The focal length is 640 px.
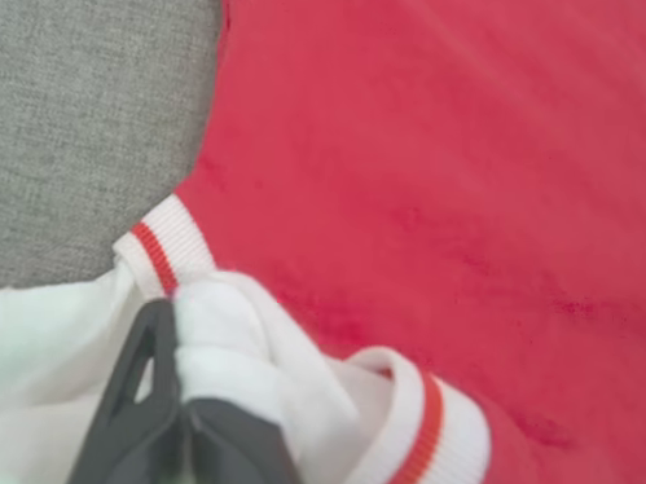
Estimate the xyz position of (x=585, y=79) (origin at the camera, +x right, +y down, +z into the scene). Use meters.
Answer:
(0.077, -0.049, 0.207)

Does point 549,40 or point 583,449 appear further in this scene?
point 549,40

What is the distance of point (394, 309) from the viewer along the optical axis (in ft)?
0.502

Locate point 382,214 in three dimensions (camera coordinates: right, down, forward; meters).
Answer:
(0.014, -0.007, 0.161)

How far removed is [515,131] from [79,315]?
129 mm

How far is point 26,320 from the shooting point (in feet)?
0.366

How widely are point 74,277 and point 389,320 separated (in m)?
0.071

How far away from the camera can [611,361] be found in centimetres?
17.6

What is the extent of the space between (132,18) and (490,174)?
101 mm

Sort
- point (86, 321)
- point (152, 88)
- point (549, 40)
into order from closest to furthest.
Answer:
1. point (86, 321)
2. point (152, 88)
3. point (549, 40)

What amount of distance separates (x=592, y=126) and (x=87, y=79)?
0.473 feet

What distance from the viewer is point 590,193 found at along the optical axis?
190mm

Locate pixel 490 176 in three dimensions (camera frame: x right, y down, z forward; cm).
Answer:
(4.2, -1.7, 17.7)

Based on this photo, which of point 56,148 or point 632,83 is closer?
point 56,148

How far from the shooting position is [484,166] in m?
0.178

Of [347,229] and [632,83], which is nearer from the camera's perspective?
[347,229]

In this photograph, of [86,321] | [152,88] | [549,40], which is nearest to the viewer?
[86,321]

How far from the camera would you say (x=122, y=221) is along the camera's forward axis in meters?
0.135

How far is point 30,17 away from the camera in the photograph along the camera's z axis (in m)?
0.143

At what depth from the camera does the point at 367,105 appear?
0.171 meters

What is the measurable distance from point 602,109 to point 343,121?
8.6cm

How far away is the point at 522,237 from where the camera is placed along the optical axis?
171 mm

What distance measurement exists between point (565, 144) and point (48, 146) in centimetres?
14.1
